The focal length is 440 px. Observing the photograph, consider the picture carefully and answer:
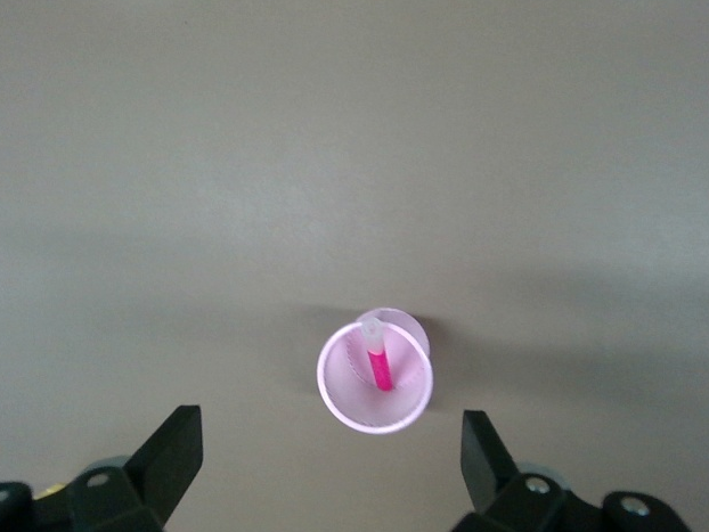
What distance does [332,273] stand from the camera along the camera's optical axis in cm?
44.0

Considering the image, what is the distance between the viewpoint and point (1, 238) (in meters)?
0.512

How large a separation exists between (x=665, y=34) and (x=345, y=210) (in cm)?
31.7

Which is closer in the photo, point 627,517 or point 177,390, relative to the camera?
point 627,517

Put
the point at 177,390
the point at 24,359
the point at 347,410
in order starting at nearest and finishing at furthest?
the point at 347,410, the point at 177,390, the point at 24,359

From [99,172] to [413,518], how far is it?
0.492 metres

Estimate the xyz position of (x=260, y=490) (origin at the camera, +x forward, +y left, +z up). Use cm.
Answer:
(46.5, 10.0, -23.8)

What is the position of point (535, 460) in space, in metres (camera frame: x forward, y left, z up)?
(0.411, -0.170, -0.184)

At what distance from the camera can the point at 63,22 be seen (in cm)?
48.5

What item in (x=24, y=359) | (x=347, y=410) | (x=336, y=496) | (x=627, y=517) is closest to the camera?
(x=627, y=517)

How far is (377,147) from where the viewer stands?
16.78 inches

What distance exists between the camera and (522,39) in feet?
1.302

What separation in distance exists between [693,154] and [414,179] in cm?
24.1

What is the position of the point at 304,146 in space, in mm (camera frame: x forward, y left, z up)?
(440, 49, 119)

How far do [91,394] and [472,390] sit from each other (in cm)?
41.9

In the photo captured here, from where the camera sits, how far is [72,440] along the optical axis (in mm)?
507

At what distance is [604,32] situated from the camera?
38.4 centimetres

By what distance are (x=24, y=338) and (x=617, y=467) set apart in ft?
2.107

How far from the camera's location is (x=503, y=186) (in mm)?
406

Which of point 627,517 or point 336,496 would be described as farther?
point 336,496

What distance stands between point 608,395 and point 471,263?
17.2cm

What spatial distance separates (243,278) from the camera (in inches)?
18.05
